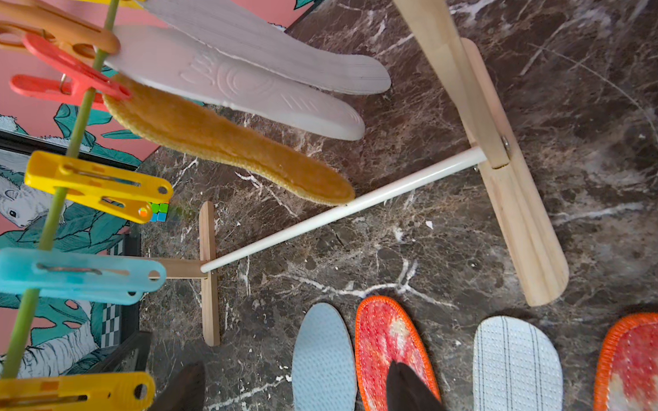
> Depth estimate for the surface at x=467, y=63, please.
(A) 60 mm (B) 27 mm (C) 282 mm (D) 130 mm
D
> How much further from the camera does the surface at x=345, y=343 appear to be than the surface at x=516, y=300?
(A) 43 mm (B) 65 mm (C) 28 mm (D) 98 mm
B
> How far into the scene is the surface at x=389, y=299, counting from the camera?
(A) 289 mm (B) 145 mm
A
